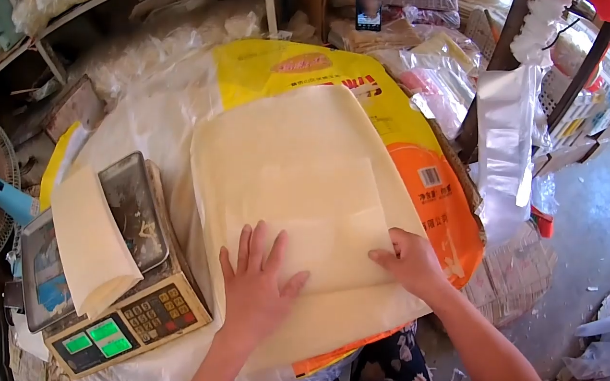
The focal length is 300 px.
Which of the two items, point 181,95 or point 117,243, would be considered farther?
point 181,95

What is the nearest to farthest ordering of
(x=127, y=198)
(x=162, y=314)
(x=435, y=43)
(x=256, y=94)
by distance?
(x=162, y=314) → (x=127, y=198) → (x=256, y=94) → (x=435, y=43)

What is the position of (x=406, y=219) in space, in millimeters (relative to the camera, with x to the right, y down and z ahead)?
(158, 42, 440)

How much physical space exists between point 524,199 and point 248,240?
16.75 inches

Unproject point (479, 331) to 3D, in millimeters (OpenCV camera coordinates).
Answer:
(206, 158, 274)

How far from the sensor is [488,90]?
0.348m

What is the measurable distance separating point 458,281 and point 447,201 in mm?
157

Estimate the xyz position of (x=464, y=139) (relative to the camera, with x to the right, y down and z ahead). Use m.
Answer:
(0.309, -0.109, 0.514)

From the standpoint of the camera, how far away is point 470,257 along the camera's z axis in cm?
46.6

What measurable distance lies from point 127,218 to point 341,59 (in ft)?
2.103

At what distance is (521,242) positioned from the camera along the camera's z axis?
2.871 ft

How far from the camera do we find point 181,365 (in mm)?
371

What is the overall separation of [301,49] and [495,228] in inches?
26.80

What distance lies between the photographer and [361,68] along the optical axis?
2.344ft

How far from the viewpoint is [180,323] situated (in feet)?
1.320

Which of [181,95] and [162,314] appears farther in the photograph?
[181,95]

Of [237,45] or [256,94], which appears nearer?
[256,94]

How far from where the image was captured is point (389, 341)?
0.470m

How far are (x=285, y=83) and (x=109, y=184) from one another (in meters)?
0.455

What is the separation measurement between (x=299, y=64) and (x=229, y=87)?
7.67 inches

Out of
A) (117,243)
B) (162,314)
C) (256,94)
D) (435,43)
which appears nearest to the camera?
(117,243)

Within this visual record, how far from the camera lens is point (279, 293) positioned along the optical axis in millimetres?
353

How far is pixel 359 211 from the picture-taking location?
1.460ft
